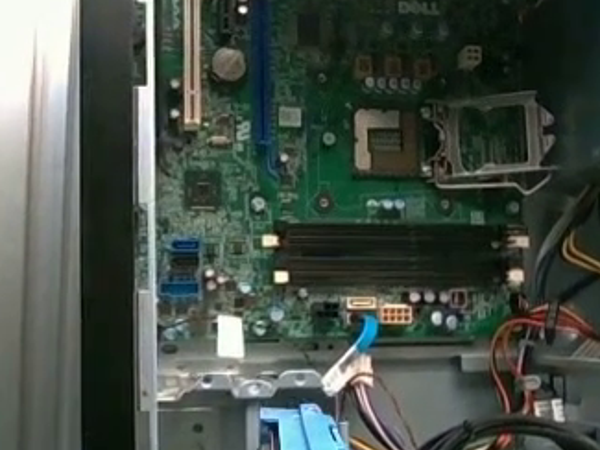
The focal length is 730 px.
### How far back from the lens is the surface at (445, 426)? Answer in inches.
17.5

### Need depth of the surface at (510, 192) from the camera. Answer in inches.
18.0

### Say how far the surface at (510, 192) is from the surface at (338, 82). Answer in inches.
4.9

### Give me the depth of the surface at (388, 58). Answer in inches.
18.0

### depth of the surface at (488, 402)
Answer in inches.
17.7

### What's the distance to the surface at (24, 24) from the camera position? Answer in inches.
17.2

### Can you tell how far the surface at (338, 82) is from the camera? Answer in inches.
17.7

